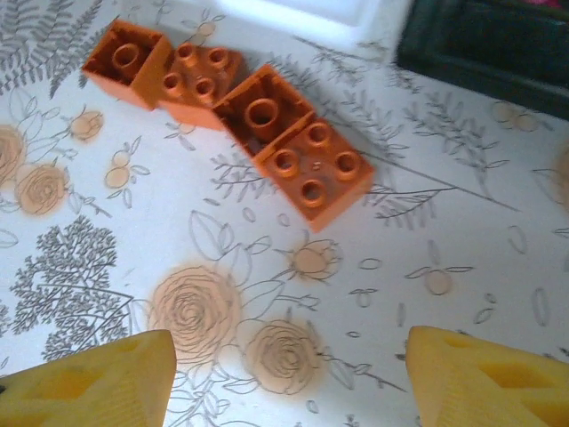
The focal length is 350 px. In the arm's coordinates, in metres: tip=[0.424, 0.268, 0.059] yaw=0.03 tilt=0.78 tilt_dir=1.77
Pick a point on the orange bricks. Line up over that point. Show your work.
Orange bricks: pixel (267, 133)
Going straight down, the gripper lands at: (309, 341)
Error right in the picture ≈ -0.011 m
Error up in the picture ≈ 0.078 m
Picture right, in the arm's axes = (cos(yaw), sin(yaw)) = (cos(0.03), sin(0.03)) = (1.000, 0.030)
Picture up, in the arm's axes = (-sin(yaw), cos(yaw)) = (-0.030, 1.000)
Move = error right · picture right + error up · picture up = -0.011 · (1.000, 0.030) + 0.078 · (-0.030, 1.000) = (-0.013, 0.078) m
New position = tip + move = (0.424, 0.268) + (-0.013, 0.078) = (0.411, 0.346) m
Length of the move = √((-0.013)² + 0.078²) = 0.079 m
Lined up already (within 0.02 m)? 0.079 ≥ 0.02, so no
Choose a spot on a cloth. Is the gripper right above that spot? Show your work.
Cloth: pixel (204, 311)
Going straight down, the gripper lands at: (309, 341)
Error right in the picture ≈ -0.043 m
Error up in the picture ≈ 0.012 m
Picture right, in the arm's axes = (cos(yaw), sin(yaw)) = (cos(0.03), sin(0.03)) = (1.000, 0.030)
Picture up, in the arm's axes = (-sin(yaw), cos(yaw)) = (-0.030, 1.000)
Move = error right · picture right + error up · picture up = -0.043 · (1.000, 0.030) + 0.012 · (-0.030, 1.000) = (-0.043, 0.011) m
New position = tip + move = (0.424, 0.268) + (-0.043, 0.011) = (0.381, 0.279) m
Length of the move = √((-0.043)² + 0.011²) = 0.044 m
Lined up (within 0.02 m)? 0.044 ≥ 0.02, so no
